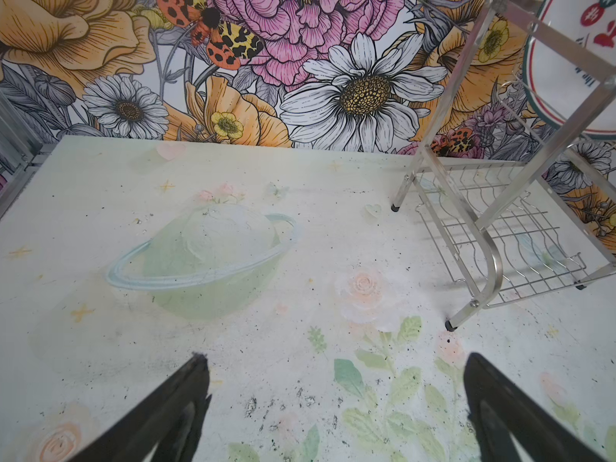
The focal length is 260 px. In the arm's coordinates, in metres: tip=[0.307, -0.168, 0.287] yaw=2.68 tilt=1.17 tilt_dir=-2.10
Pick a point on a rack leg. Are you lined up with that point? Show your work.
Rack leg: at (412, 170)
Spot straight below the gripper: (293, 431)
Error right in the image ≈ 0.166 m
Error up in the image ≈ 0.337 m
Image right, in the arm's axes = (cos(yaw), sin(yaw)) = (cos(2.68), sin(2.68)) = (-0.895, 0.445)
Image up, in the arm's axes = (-sin(yaw), cos(yaw)) = (-0.445, -0.895)
Move = error right × image right + error up × image up = 0.166 × (-0.895, 0.445) + 0.337 × (-0.445, -0.895) = (-0.299, -0.228) m
Target = tip + move = (0.307, -0.168) + (-0.299, -0.228) = (0.008, -0.396) m
Length of the move = √((-0.299)² + (-0.228)²) = 0.376 m
Lined up (within 0.02 m)? 0.376 ≥ 0.02, so no
